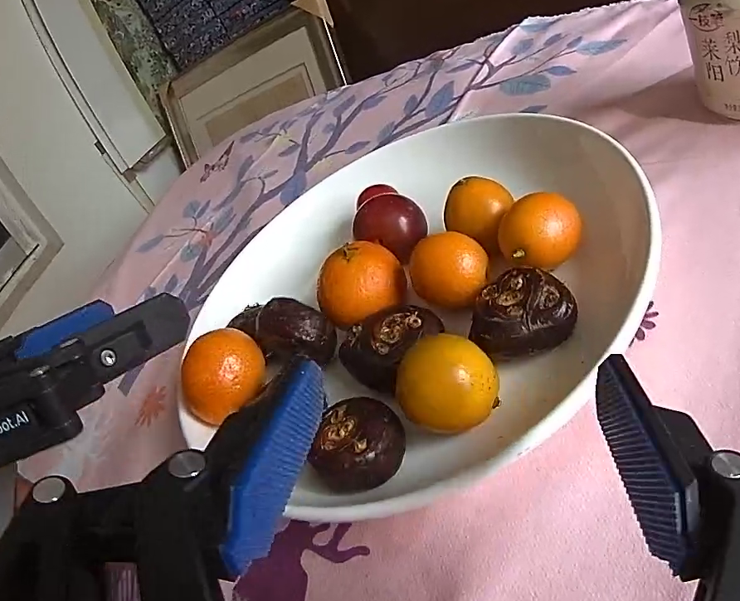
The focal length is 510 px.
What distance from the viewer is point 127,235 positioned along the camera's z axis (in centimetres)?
141.1

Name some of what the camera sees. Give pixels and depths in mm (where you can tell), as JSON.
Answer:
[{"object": "water chestnut", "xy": [356, 444]}, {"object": "white bowl", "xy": [615, 200], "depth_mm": 206}, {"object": "drink can", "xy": [736, 38], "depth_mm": 188}, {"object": "largest orange", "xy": [223, 375], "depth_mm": 227}]

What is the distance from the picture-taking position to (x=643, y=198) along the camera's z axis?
0.184m

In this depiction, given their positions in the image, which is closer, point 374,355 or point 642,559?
point 642,559

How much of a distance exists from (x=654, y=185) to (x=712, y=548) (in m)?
0.226

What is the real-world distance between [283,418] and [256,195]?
1.333 ft

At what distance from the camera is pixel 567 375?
177 mm

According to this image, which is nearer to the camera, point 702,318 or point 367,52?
point 702,318

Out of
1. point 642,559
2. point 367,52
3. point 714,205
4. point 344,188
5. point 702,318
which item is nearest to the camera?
point 642,559

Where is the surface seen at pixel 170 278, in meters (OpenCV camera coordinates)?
(-0.192, -0.017, 0.465)

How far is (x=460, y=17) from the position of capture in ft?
3.223

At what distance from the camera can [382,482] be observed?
0.183 m

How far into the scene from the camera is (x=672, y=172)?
229 millimetres

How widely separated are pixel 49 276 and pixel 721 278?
4.756ft

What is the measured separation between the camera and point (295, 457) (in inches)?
4.01

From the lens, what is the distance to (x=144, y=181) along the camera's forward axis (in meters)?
1.454

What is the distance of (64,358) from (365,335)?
0.126m

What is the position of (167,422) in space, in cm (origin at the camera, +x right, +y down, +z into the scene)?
(-13.2, 8.0, 30.7)
